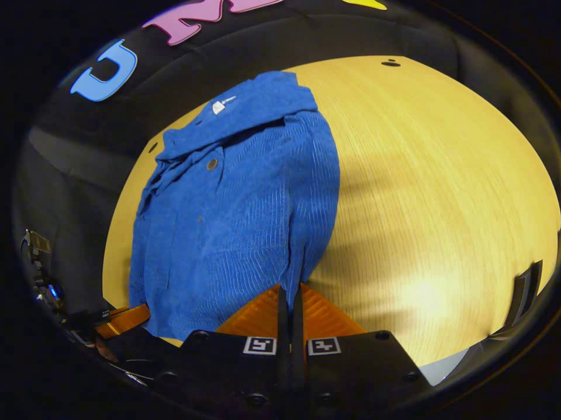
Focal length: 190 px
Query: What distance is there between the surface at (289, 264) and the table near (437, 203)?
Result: The actual distance between the surface at (289, 264) and the table near (437, 203) is close to 15.7 centimeters.
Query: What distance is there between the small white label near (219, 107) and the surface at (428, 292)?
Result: The actual distance between the small white label near (219, 107) and the surface at (428, 292) is close to 59.4 centimeters.
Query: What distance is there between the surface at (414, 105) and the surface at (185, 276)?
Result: The actual distance between the surface at (414, 105) and the surface at (185, 276) is close to 44.1 centimeters.
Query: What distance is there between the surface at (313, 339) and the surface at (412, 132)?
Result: The actual distance between the surface at (313, 339) and the surface at (412, 132) is close to 26.0 centimeters.
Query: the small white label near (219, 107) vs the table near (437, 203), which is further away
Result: For the small white label near (219, 107) versus the table near (437, 203), the deeper object is the small white label.
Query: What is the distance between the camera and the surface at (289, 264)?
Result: The image puts the surface at (289, 264) at a depth of 15.5 centimeters.
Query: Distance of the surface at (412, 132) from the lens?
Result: The estimated depth of the surface at (412, 132) from the camera is 17.2 centimeters.
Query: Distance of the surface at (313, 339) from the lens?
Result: The surface at (313, 339) appears at a camera distance of 6.5 centimeters.
